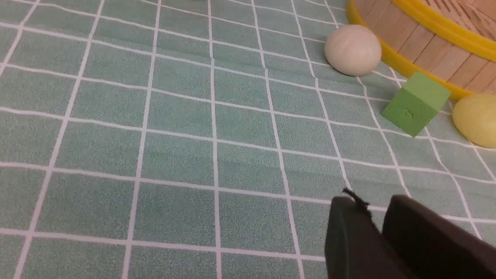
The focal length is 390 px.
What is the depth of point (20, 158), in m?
0.218
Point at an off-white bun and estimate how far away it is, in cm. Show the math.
Position in the image: (352, 49)
Edges: (334, 31), (373, 70)
Size in the image = √((373 − 334)² + (70 − 31)²) = 55 px
Physical size ≈ 5.1 cm
Distance = focal length × physical size ÷ size in the image = 390 × 5.1 ÷ 55 = 36.2 cm
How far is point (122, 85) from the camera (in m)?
0.277
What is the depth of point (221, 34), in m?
0.355
